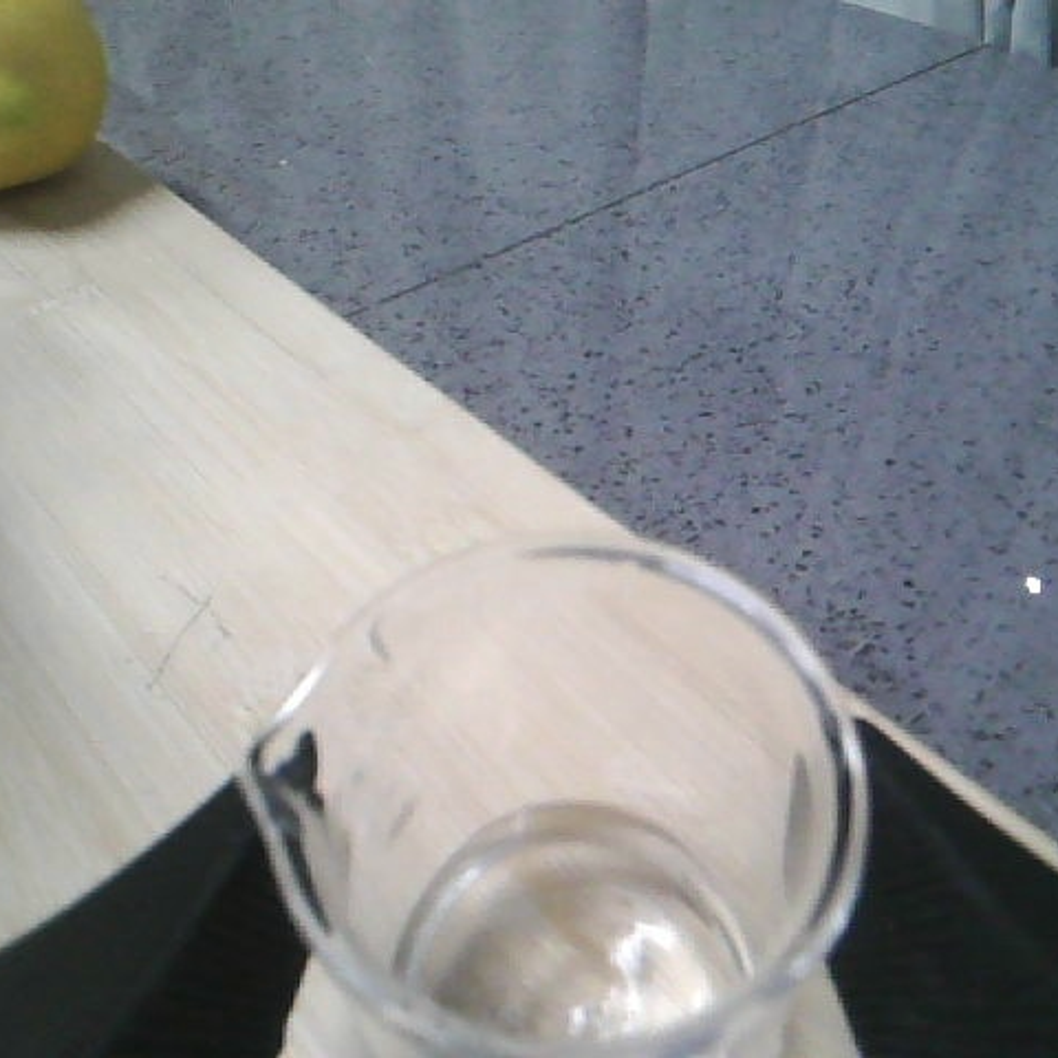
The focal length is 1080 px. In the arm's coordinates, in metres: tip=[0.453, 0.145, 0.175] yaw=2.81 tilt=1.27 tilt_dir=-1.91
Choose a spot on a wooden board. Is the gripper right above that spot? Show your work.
Wooden board: pixel (146, 468)
Going straight down, the gripper lands at: (587, 980)
Error right in the picture ≈ -0.084 m
Error up in the picture ≈ 0.101 m
Picture right, in the arm's axes = (cos(yaw), sin(yaw)) = (cos(2.81), sin(2.81)) = (-0.946, 0.326)
Picture up, in the arm's axes = (-sin(yaw), cos(yaw)) = (-0.326, -0.946)
Move = error right · picture right + error up · picture up = -0.084 · (-0.946, 0.326) + 0.101 · (-0.326, -0.946) = (0.047, -0.123) m
New position = tip + move = (0.453, 0.145) + (0.047, -0.123) = (0.500, 0.022) m
Distance to move = √(0.047² + (-0.123)²) = 0.132 m
Lined up (within 0.02 m)? 0.132 ≥ 0.02, so no
